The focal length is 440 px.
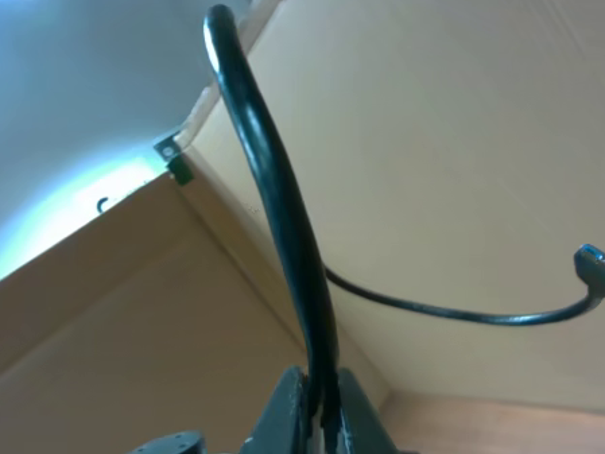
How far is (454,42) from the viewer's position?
0.464m

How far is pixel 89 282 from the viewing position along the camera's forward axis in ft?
2.934

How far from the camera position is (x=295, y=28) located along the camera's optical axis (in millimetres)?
606

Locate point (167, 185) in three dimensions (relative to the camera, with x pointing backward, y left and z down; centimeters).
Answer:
(-99.2, 30.1, -9.3)

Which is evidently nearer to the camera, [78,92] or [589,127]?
[589,127]

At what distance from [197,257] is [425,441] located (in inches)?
23.83

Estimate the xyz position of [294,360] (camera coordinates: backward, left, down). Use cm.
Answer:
(-98.8, 1.7, 30.1)

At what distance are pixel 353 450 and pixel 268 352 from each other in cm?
95.1

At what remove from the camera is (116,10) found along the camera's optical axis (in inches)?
64.85

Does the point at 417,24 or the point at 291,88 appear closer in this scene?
the point at 417,24

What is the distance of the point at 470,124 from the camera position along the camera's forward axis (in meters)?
0.507

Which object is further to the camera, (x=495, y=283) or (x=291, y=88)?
(x=291, y=88)

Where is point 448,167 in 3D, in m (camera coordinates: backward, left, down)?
(-0.567, -0.192, -0.078)

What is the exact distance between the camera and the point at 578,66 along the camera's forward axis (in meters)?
0.395

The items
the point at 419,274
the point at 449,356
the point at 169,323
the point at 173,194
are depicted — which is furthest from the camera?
the point at 173,194

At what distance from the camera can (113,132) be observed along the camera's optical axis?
5.142 feet

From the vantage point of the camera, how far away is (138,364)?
87.9 cm

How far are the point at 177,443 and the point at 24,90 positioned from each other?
156.3 centimetres

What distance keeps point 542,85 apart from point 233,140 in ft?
1.938

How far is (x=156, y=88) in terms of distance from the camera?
1.654m

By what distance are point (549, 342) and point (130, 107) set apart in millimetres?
1516

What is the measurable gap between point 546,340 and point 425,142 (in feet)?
1.129

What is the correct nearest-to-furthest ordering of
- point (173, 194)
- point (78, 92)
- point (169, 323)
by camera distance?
point (169, 323) → point (173, 194) → point (78, 92)
